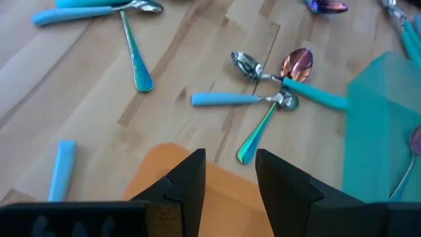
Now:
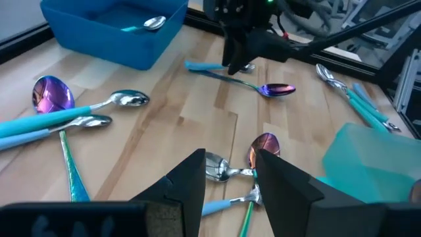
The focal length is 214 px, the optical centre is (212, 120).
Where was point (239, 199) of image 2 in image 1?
[265, 98]
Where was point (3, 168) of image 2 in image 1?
[80, 35]
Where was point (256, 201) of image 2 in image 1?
[280, 102]
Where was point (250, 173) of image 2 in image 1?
[280, 81]
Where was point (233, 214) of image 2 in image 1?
[258, 108]
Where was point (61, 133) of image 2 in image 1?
[122, 13]
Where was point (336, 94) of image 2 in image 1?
[390, 24]
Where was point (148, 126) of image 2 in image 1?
[195, 21]
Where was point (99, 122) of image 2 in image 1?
[152, 8]
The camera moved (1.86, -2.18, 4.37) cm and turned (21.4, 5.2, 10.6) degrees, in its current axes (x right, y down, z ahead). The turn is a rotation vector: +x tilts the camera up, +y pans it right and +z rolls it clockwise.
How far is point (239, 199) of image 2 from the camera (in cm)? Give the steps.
Same point in image 1: (265, 98)
Lens distortion: small
Without the rotation = (265, 98) rotated by (-21.4, -5.2, -10.6) degrees = (248, 171)
Parallax in y = 171 − 199 = -28 px
Pixels from centre = 171 − 120 = 51 px
Depth = (focal length × move down − pixels from centre × move ahead) ÷ parallax = (214 × (-2.18) − 51 × 4.37) ÷ (-28) = (-466.52 − 222.87) ÷ (-28) = -689.39 ÷ (-28) = 24.6 cm
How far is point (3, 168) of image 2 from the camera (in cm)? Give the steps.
Same point in image 1: (80, 35)
Lens distortion: small
Without the rotation = (80, 35) rotated by (-21.4, -5.2, -10.6) degrees = (53, 143)
Parallax in x = 53 − 3 = 50 px
Pixels from centre = 53 − 212 = -159 px
Depth = (focal length × move right − pixels from centre × move ahead) ÷ parallax = (214 × 1.86 − (-159) × 4.37) ÷ 50 = (398.04 − (-694.83)) ÷ 50 = 1092.87 ÷ 50 = 21.9 cm
